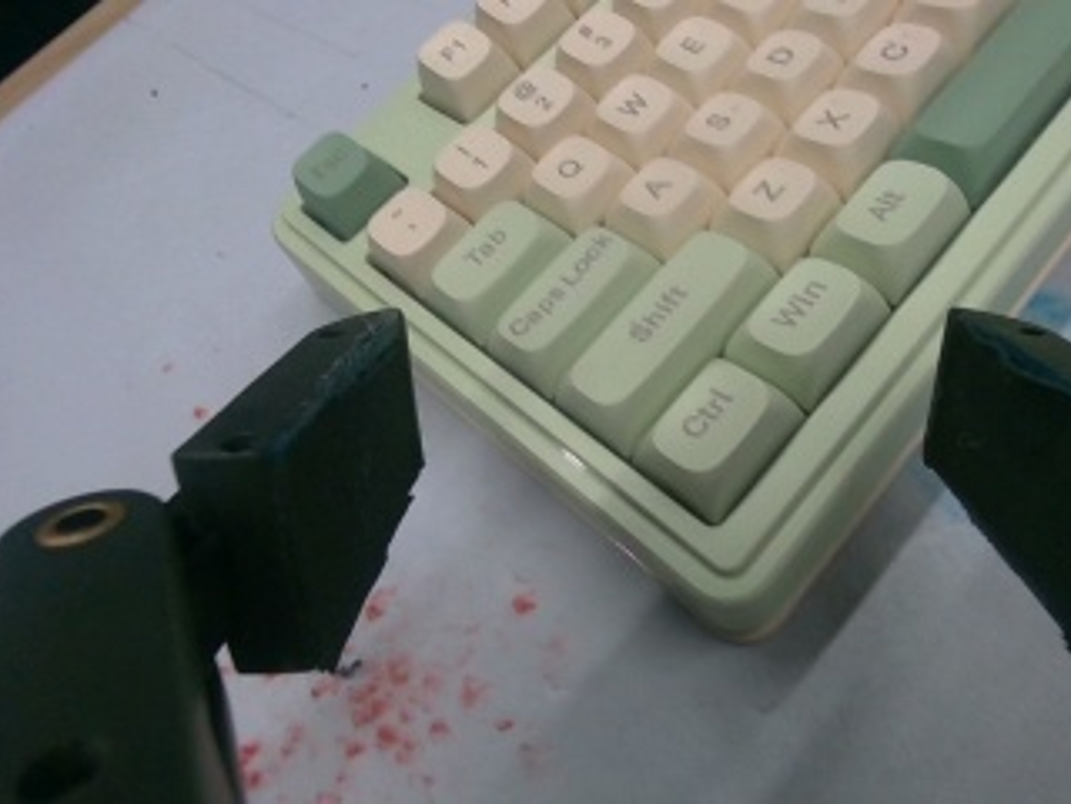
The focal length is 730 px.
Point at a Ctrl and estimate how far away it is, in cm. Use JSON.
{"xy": [714, 417], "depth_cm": 11.1}
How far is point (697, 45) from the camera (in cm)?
14.9
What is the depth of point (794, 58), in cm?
14.0
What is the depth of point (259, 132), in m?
0.24
